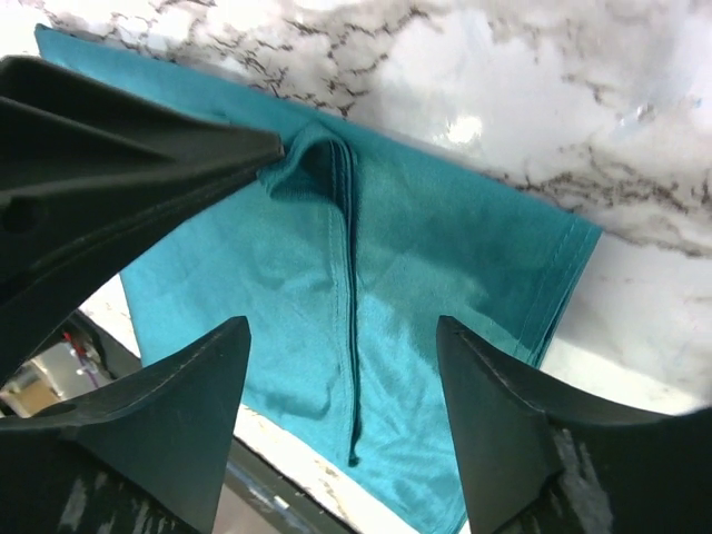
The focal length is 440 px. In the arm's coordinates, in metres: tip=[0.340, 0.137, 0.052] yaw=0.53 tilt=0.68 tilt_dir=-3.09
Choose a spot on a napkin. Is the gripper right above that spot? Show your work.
Napkin: at (445, 278)
Going straight down, the gripper lands at: (397, 277)
Error right in the image ≈ 0.020 m
Error up in the image ≈ 0.007 m
Image right, in the arm's axes = (cos(yaw), sin(yaw)) = (cos(0.53), sin(0.53)) = (0.863, 0.506)
Image up, in the arm's axes = (-sin(yaw), cos(yaw)) = (-0.506, 0.863)
Move = error right · image right + error up · image up = 0.020 · (0.863, 0.506) + 0.007 · (-0.506, 0.863) = (0.014, 0.016) m
New position = tip + move = (0.340, 0.137) + (0.014, 0.016) = (0.354, 0.153) m
Length of the move = √(0.014² + 0.016²) = 0.021 m
Lined up (within 0.02 m)? 0.021 ≥ 0.02, so no
